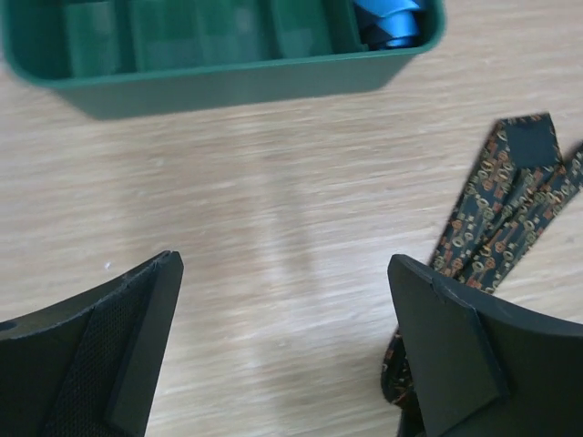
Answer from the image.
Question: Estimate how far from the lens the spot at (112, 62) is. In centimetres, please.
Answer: Around 31.0 cm.

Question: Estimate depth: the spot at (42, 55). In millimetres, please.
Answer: Roughly 263 mm from the viewpoint.

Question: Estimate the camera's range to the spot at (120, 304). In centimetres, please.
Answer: Roughly 9.7 cm.

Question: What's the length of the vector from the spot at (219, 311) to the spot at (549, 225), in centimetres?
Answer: Looks like 32.8 cm.

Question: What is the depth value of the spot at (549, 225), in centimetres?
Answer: Depth: 35.0 cm.

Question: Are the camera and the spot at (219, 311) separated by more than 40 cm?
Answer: No

